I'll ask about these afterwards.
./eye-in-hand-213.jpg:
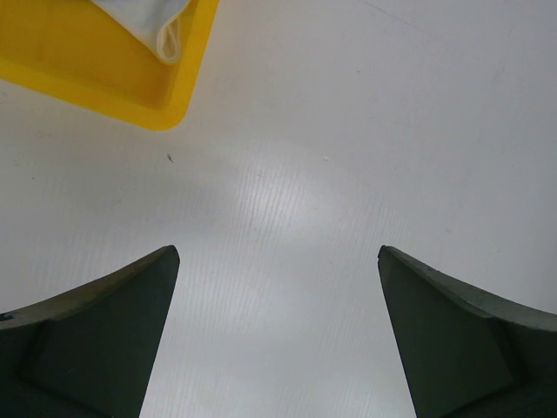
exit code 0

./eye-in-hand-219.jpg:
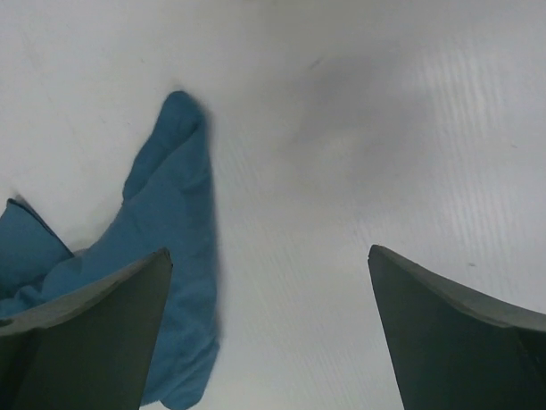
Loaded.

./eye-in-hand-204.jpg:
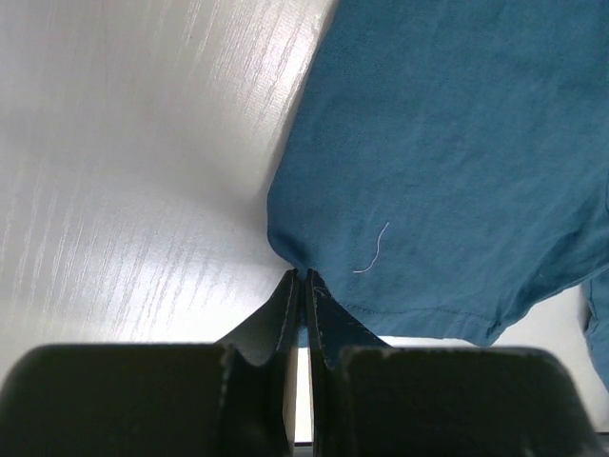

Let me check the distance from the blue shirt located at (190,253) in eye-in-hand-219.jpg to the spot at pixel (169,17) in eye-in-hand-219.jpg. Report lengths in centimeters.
18.4

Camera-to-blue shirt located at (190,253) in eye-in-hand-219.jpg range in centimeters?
29.9

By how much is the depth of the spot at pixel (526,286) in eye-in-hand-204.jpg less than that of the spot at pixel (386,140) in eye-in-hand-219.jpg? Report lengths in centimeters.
3.4

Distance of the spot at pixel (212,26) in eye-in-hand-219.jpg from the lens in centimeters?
24.8

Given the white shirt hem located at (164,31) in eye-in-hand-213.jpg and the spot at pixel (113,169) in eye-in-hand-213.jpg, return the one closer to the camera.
white shirt hem located at (164,31) in eye-in-hand-213.jpg

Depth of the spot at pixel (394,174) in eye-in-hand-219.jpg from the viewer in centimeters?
24.3

